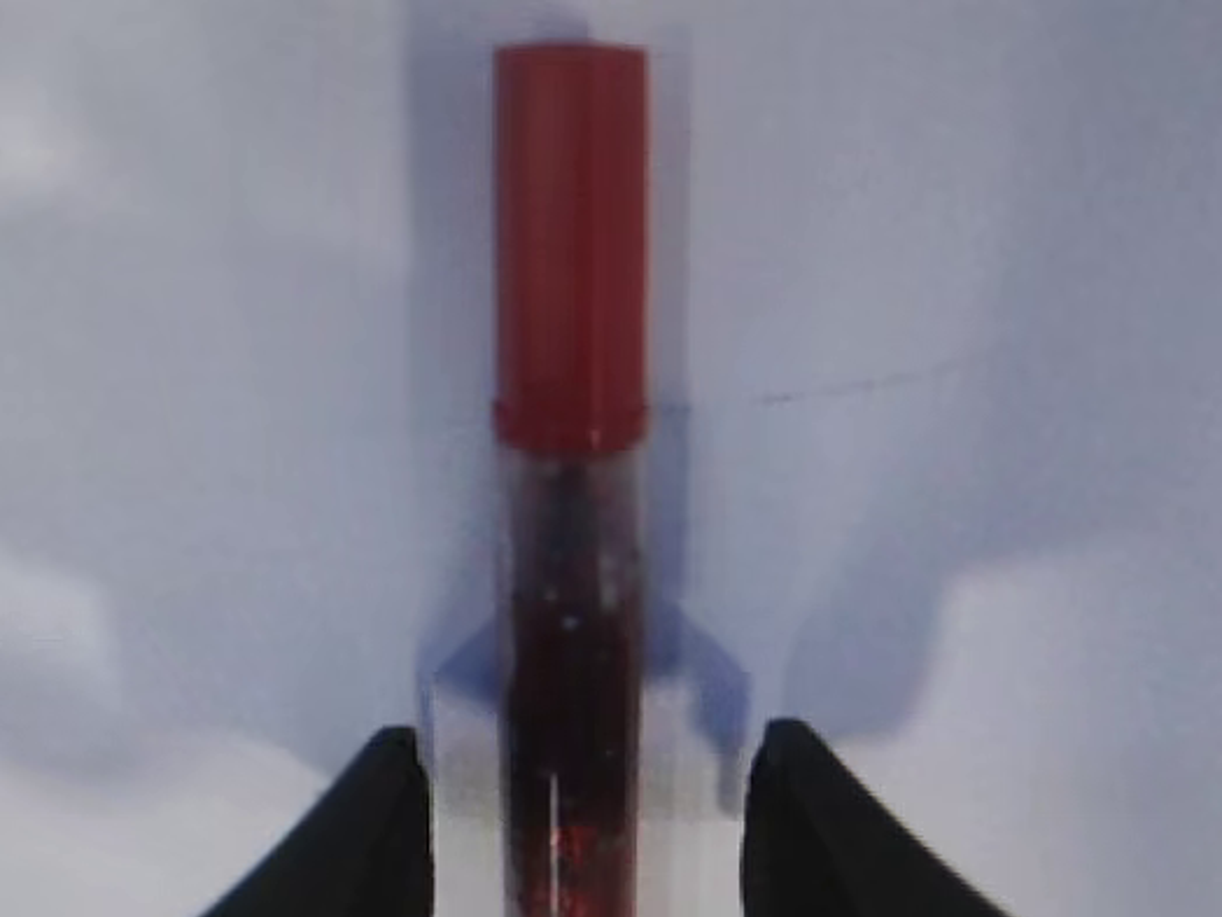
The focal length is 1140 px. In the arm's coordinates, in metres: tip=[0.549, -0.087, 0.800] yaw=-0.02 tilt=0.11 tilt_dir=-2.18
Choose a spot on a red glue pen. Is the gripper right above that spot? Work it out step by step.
Red glue pen: at (570, 99)
Going straight down, the gripper lands at: (582, 756)
Offset right in the picture ~ -0.001 m
Offset up in the picture ~ 0.066 m
Picture right, in the arm's axes = (cos(yaw), sin(yaw)) = (cos(-0.02), sin(-0.02)) = (1.000, -0.020)
Picture up, in the arm's axes = (-sin(yaw), cos(yaw)) = (0.020, 1.000)
Move = offset right * picture right + offset up * picture up = -0.001 * (1.000, -0.020) + 0.066 * (0.020, 1.000) = (0.000, 0.066) m
New position = tip + move = (0.549, -0.087) + (0.000, 0.066) = (0.549, -0.021) m
Distance to move = sqrt(0.000**2 + 0.066**2) = 0.066 m
Lined up (within 0.02 m)? 0.066 >= 0.02, so no
